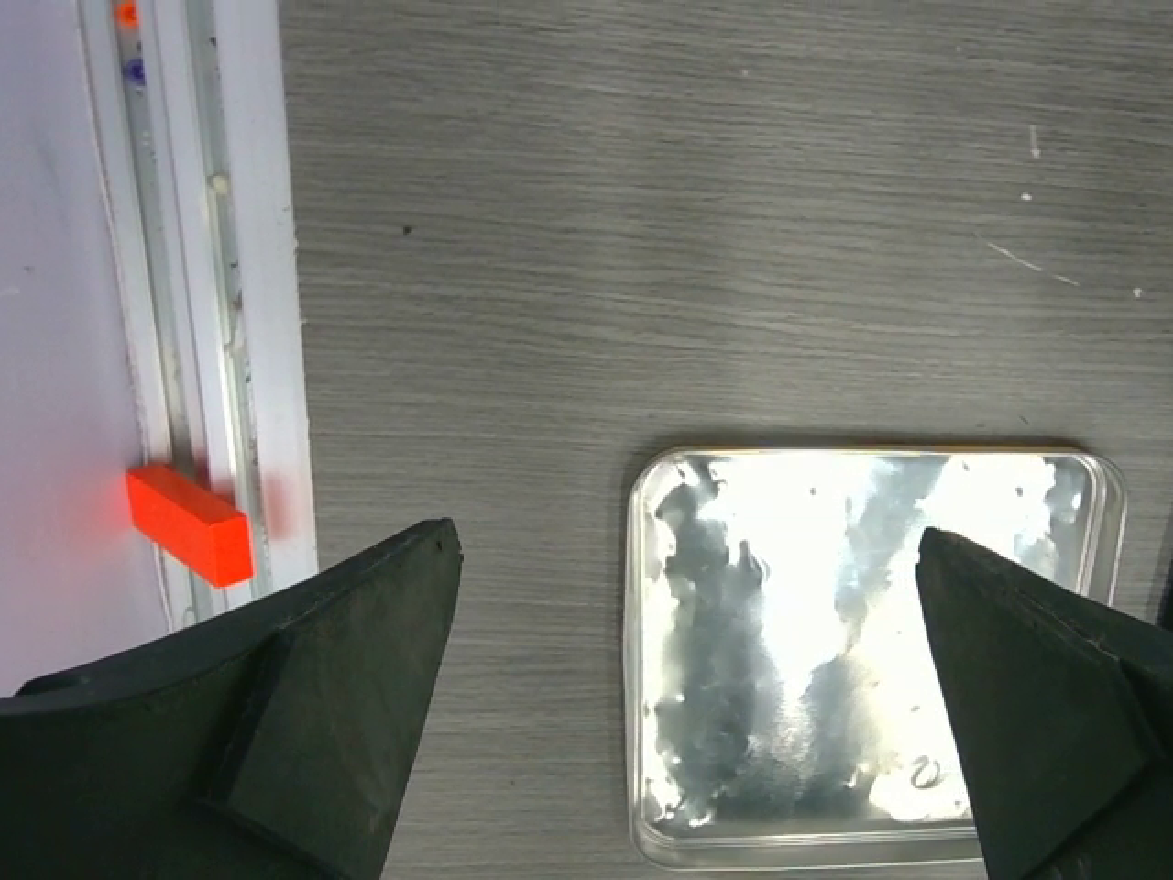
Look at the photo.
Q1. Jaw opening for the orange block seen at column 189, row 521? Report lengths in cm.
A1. 2.8 cm

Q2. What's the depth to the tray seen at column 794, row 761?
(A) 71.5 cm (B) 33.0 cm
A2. B

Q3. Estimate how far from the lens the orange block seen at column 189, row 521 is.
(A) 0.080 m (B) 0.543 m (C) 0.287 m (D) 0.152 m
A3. C

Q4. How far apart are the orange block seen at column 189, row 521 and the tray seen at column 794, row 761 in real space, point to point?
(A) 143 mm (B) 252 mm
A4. B

